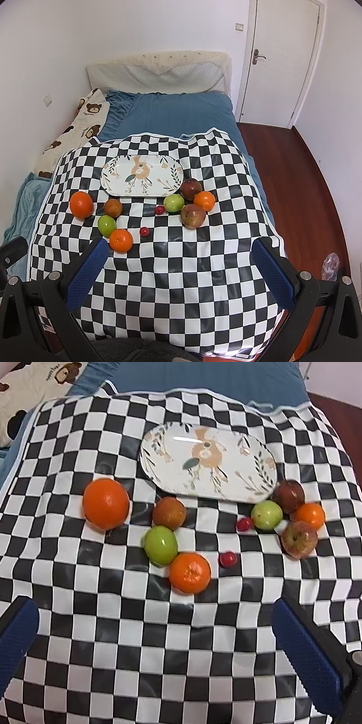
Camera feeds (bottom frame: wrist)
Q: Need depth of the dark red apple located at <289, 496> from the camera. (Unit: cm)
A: 50.8 cm
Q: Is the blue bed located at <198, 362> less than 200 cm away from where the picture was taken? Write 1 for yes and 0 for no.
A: 1
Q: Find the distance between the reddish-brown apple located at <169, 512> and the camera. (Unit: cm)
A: 45.7 cm
